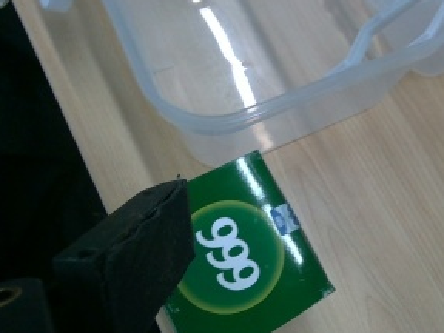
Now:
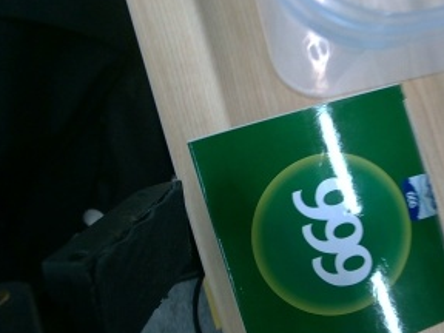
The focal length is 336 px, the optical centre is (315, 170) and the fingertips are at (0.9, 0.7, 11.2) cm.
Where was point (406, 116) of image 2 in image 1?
[266, 167]
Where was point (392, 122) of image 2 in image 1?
[256, 174]
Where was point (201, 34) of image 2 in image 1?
[130, 139]
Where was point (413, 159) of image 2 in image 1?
[277, 195]
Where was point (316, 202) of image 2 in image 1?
[212, 236]
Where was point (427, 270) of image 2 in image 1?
[300, 268]
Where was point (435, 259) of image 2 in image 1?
[304, 259]
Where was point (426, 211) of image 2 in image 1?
[290, 227]
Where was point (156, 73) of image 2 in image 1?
[98, 173]
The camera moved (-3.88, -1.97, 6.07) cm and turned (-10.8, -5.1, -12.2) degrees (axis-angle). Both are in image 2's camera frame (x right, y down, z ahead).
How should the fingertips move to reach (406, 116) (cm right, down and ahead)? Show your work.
Same point in image 1: (266, 167)
Lens distortion: small
Corrected for the turn = (266, 167) rotated by (10.8, 5.1, 12.2) degrees = (304, 96)
Parallax in x = 304 - 406 = -102 px
Pixels from centre = 304 - 315 = -11 px
Depth = (focal length * move right - pixels from centre * move ahead) / parallax = (336 * (-3.88) - (-11) * 6.07) / (-102) = (-1303.68 - (-66.77)) / (-102) = -1236.91 / (-102) = 12.1 cm
Right of the camera = (x - centre x) * depth / focal length = (406 - 315) * 12.1 / 336 = 3.3 cm
Down from the camera = (y - centre y) * depth / focal length = (116 - 170) * 12.1 / 336 = -1.9 cm
From the fingertips = (right, down, depth) - fingertips = (3.3, -1.9, 12.1) - (0.9, 0.7, 11.2) = (2.4, -2.6, 0.9) cm
Would closing now pinch that exact spot? no
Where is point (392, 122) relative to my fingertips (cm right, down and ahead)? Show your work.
Same point in image 1: (256, 174)
Lens distortion: small
Corrected for the turn = (256, 174) rotated by (10.8, 5.1, 12.2) degrees = (293, 101)
Parallax in x = 293 - 392 = -99 px
Pixels from centre = 293 - 315 = -22 px
Depth = (focal length * move right - pixels from centre * move ahead) / parallax = (336 * (-3.88) - (-22) * 6.07) / (-99) = (-1303.68 - (-133.54)) / (-99) = -1170.14 / (-99) = 11.8 cm
Right of the camera = (x - centre x) * depth / focal length = (392 - 315) * 11.8 / 336 = 2.7 cm
Down from the camera = (y - centre y) * depth / focal length = (122 - 170) * 11.8 / 336 = -1.7 cm
From the fingertips = (right, down, depth) - fingertips = (2.7, -1.7, 11.8) - (0.9, 0.7, 11.2) = (1.8, -2.4, 0.6) cm
Would closing now pinch that exact spot? no
